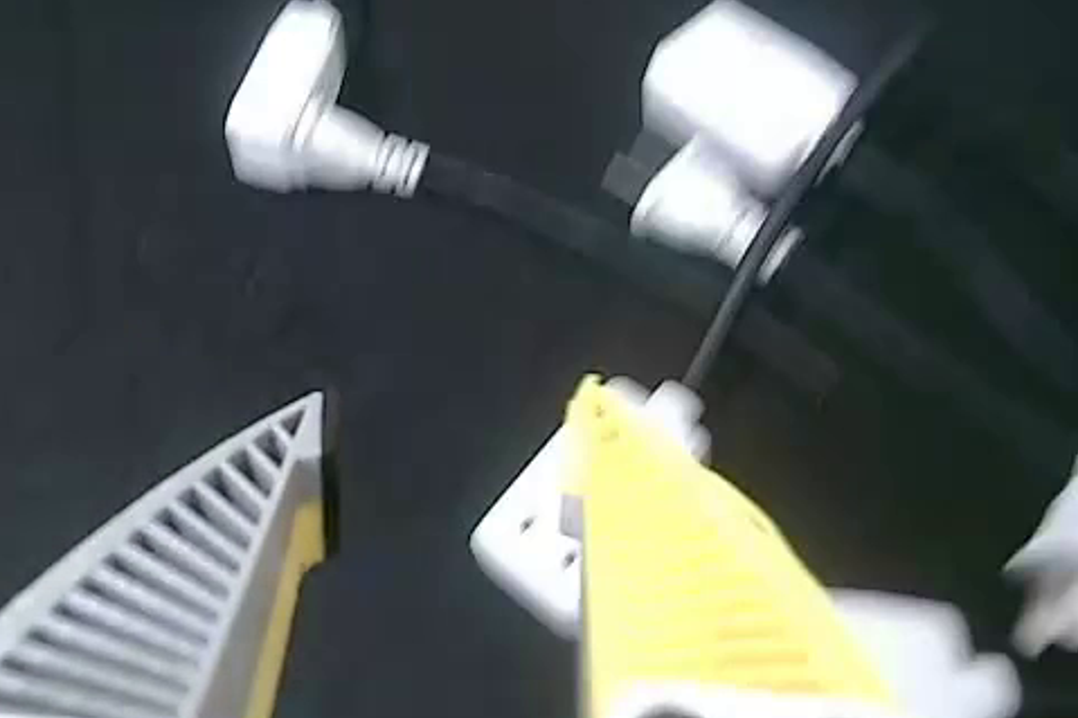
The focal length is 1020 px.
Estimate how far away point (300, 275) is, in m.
0.29
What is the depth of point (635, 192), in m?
0.28
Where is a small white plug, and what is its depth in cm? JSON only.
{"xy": [293, 140], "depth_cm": 30.0}
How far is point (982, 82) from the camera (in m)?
0.28
